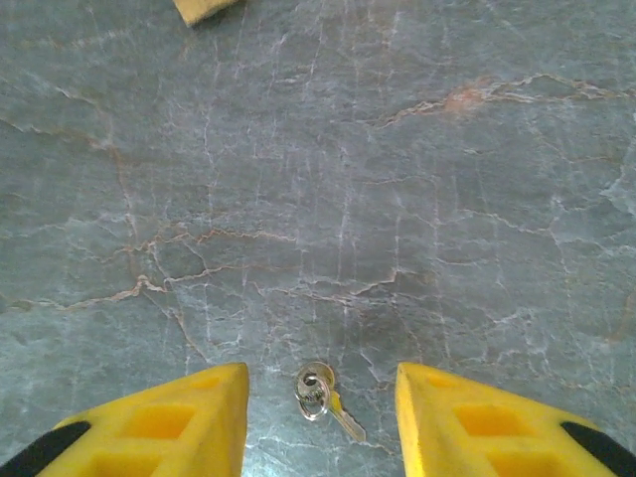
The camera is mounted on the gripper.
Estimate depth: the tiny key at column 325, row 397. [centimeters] approximately 14.6 centimeters
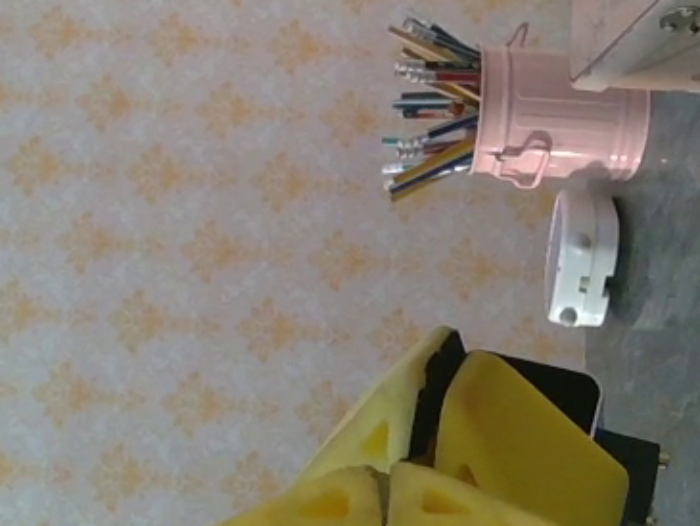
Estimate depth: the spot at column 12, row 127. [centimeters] approximately 76.3 centimeters
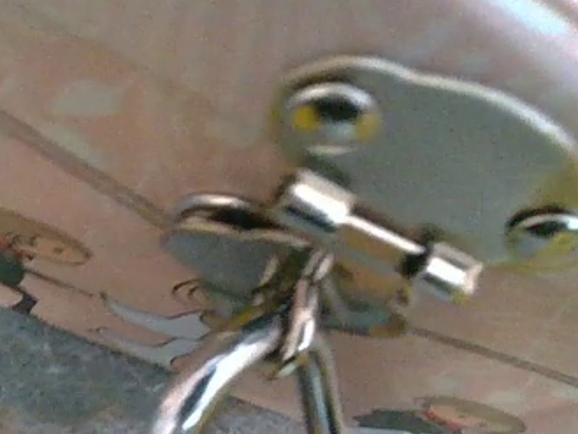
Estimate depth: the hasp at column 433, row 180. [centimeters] approximately 4.2 centimeters
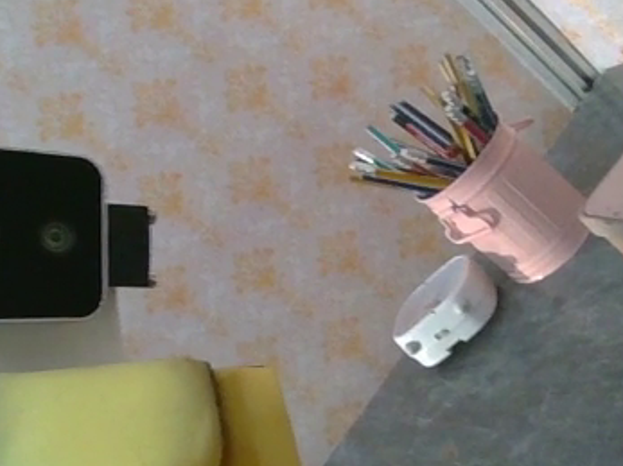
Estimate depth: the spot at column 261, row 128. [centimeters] approximately 75.0 centimeters
